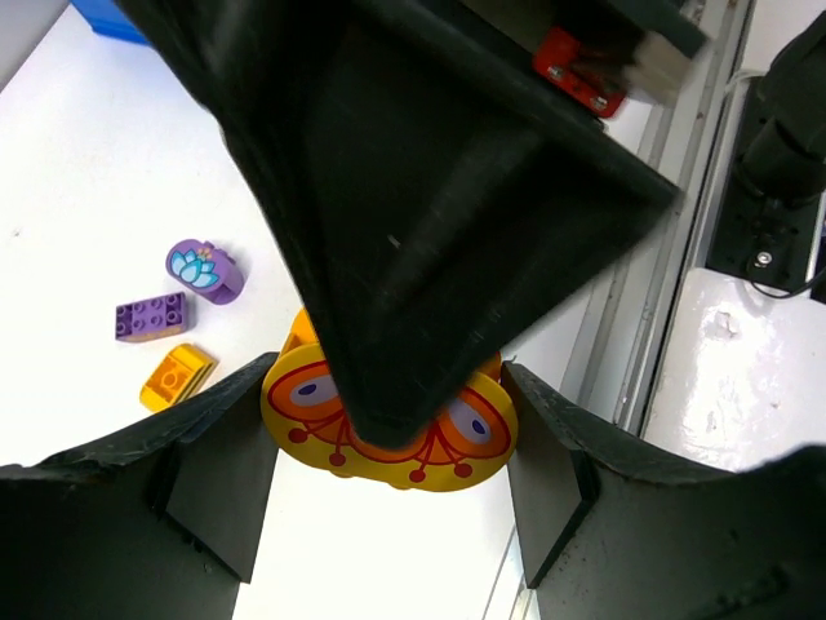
Relative to the round purple brick near <203, 270>, is the yellow brick near <452, 446> closer to or farther from the camera?
closer
Is the round purple brick near <203, 270> under 0.08 meters wide? Return a boolean.
true
To place the flat purple brick near <151, 315> at the yellow brick near <452, 446>, which direction across the image would it travel, left or right?
right
Looking at the picture, would you say the yellow brick near <452, 446> is left or right of the round purple brick near <203, 270>?
right
Is the small yellow-orange brick near <177, 376> sitting left or right of the yellow brick near <452, 446> in the photo?
left
